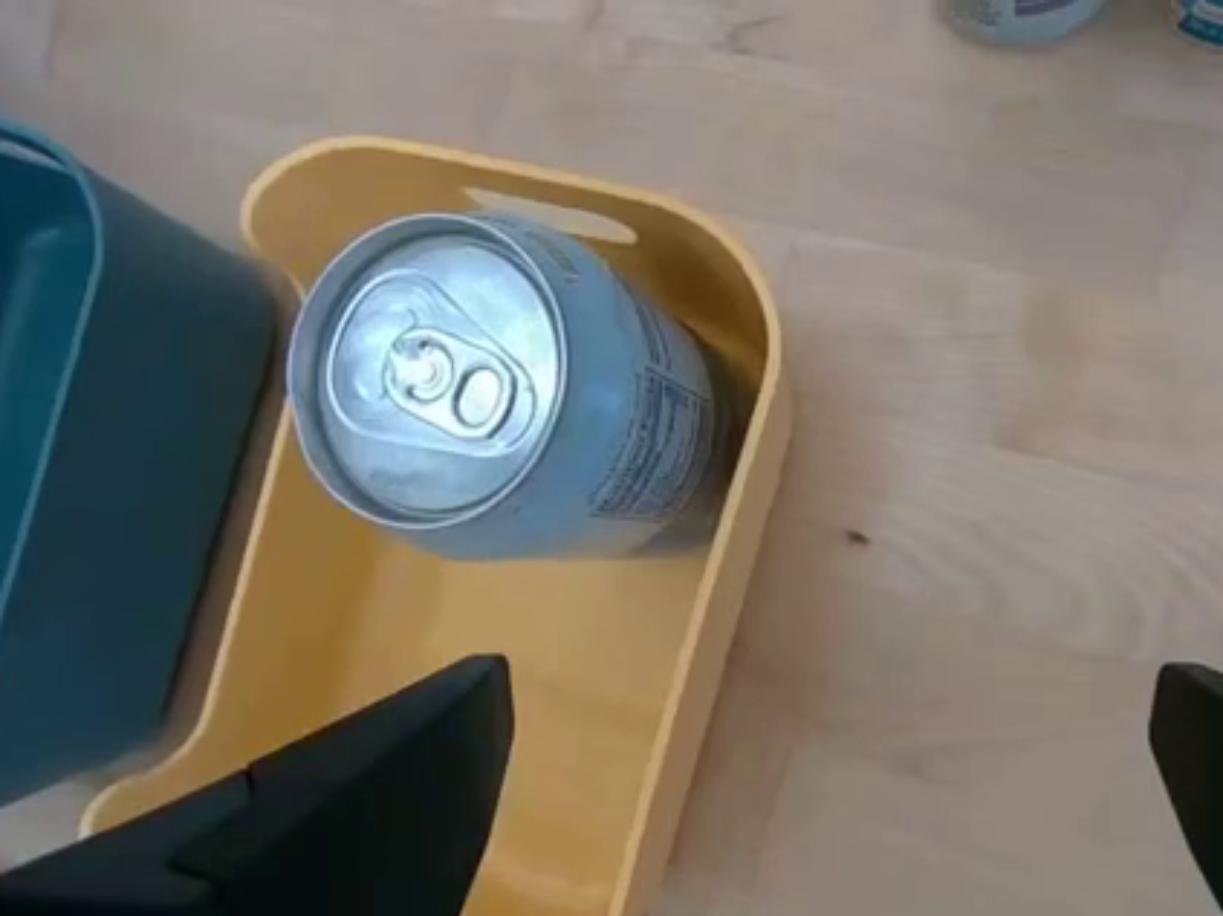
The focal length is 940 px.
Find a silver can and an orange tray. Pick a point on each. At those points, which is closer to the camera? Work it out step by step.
Silver can: at (507, 403), depth ≈ 15.6 cm
Orange tray: at (359, 611), depth ≈ 29.4 cm
Compare the depths: 15.6 < 29.4
Closer: silver can
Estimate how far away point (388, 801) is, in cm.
7.7
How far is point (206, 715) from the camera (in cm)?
25.6
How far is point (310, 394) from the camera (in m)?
0.167
